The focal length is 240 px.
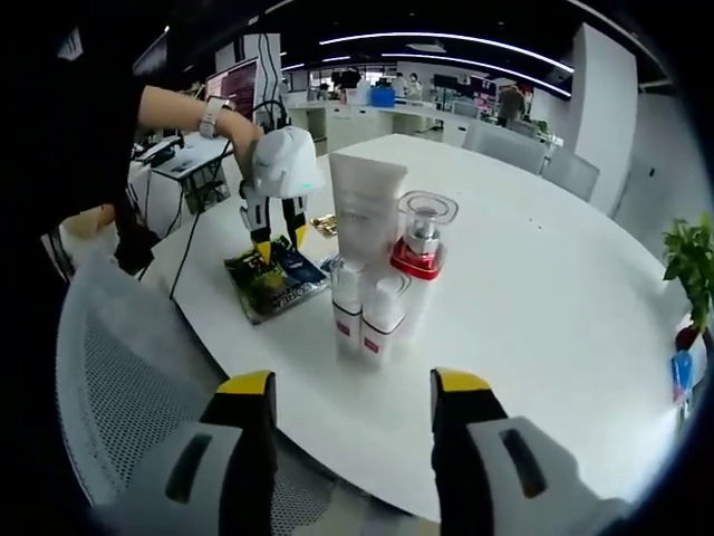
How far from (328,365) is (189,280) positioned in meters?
0.27

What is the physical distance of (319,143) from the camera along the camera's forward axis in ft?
10.51

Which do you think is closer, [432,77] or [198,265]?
[198,265]

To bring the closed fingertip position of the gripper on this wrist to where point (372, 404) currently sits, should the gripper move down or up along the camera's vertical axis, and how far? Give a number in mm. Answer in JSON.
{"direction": "down", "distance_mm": 76}

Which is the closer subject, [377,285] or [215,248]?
[377,285]

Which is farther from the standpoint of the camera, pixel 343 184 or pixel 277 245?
pixel 277 245

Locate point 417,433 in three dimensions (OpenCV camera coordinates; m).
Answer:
(0.058, 0.154, 0.175)

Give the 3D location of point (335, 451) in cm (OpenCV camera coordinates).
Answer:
(-1.8, 16.5, 16.5)

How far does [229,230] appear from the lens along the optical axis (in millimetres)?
419

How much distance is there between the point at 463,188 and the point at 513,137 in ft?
2.50

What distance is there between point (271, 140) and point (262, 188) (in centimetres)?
5.5

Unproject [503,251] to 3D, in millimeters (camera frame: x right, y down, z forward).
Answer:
(267, -30, 364)

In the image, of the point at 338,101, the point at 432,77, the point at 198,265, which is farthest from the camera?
the point at 432,77

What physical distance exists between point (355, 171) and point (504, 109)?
3.78 metres

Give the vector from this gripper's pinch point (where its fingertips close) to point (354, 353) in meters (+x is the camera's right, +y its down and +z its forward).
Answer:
(-0.013, 0.032, 0.102)

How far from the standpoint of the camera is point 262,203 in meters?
0.27

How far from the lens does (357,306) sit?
17.7 cm

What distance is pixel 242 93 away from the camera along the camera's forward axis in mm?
459

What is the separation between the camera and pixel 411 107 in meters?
2.42

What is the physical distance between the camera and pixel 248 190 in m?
0.24

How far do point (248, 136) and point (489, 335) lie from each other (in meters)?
0.38

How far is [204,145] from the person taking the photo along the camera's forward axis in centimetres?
54.7

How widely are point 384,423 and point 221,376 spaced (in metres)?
0.18

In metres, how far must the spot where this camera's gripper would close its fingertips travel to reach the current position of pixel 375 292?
0.05

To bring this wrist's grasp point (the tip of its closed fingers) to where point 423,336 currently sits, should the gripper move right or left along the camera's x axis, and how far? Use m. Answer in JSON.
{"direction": "right", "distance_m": 0.066}

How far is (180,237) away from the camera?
0.41 m

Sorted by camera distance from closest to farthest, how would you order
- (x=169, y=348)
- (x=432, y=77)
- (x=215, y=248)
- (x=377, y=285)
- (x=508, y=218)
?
1. (x=377, y=285)
2. (x=169, y=348)
3. (x=215, y=248)
4. (x=508, y=218)
5. (x=432, y=77)
